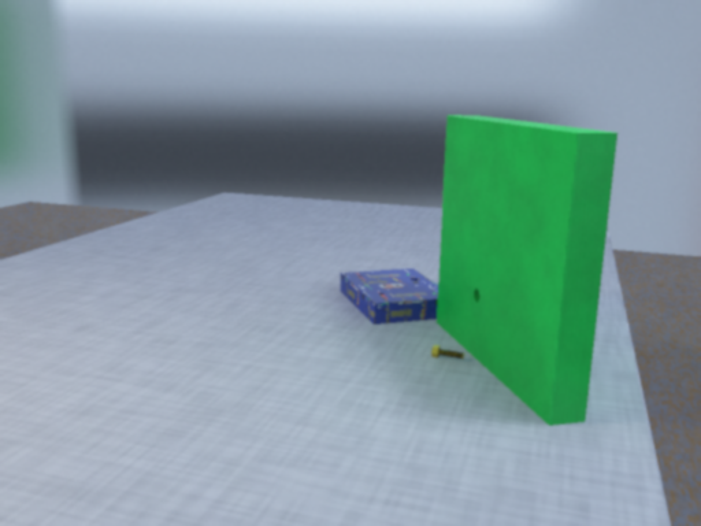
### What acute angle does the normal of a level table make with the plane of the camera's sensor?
14°

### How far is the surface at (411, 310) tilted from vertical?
0°

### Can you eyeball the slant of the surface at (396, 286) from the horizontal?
0°

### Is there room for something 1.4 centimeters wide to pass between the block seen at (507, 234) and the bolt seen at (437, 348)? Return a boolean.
False

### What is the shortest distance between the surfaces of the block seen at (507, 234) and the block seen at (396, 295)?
1.0 centimeters

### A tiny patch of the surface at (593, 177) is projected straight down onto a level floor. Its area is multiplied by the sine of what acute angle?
0°

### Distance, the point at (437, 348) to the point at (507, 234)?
11.9 centimeters

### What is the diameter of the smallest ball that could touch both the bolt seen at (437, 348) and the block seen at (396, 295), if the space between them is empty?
8.2 centimeters

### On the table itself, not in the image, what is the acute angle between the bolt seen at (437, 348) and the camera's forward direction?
67°

